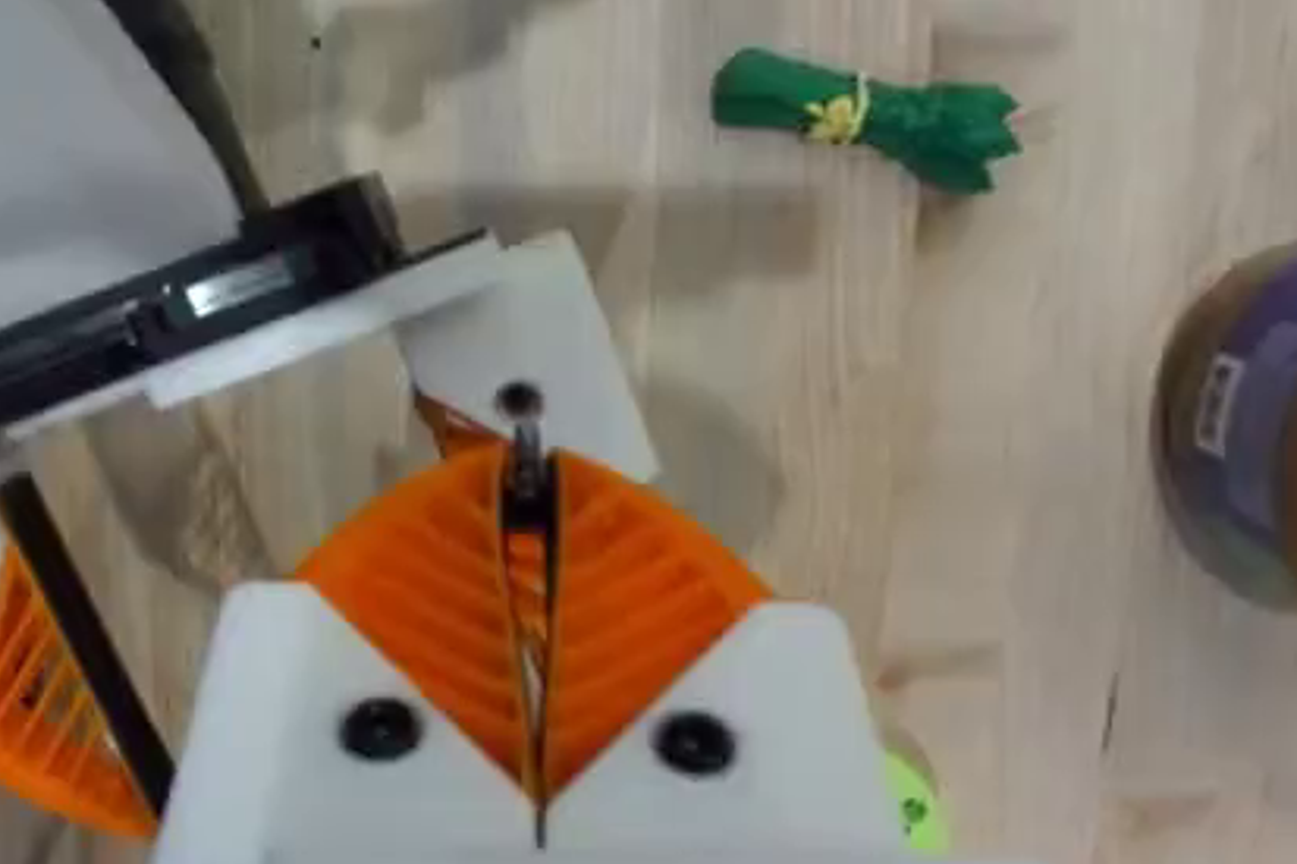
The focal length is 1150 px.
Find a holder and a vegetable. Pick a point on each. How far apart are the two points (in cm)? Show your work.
Holder: at (1264, 435), depth ~ 34.3 cm
Vegetable: at (865, 117), depth ~ 37.7 cm
Offset in the image plane ~ 15.1 cm
Depth offset = 37.7 - 34.3 = 3.4 cm
Distance = sqrt(offset in the image plane**2 + depth offset**2) = sqrt(15.1**2 + 3.4**2) = 15.5 cm
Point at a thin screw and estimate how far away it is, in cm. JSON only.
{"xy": [526, 466], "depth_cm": 18.9}
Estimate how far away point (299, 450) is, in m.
0.416
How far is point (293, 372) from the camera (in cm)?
41.0
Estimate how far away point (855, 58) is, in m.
0.389
